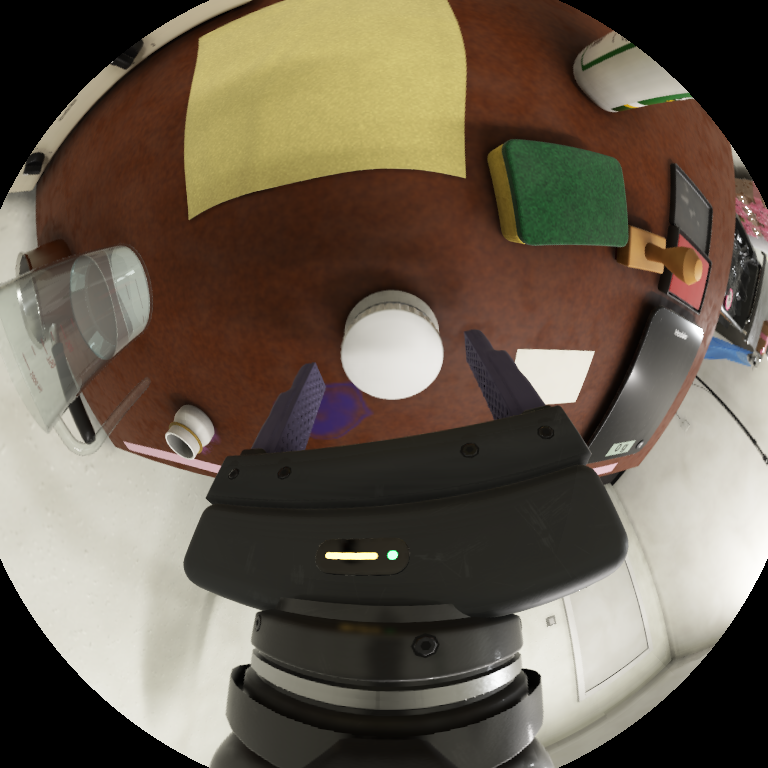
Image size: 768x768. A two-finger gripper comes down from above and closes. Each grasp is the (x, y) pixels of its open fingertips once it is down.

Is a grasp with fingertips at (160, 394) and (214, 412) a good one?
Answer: No

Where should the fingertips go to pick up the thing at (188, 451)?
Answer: [[170, 405], [216, 445]]

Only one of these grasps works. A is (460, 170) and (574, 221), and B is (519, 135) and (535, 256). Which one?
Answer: B

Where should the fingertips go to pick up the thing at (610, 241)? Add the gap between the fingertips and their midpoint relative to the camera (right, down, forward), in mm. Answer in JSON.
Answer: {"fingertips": [[545, 138], [563, 255]], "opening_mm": 87, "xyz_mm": [115, -124, 107]}

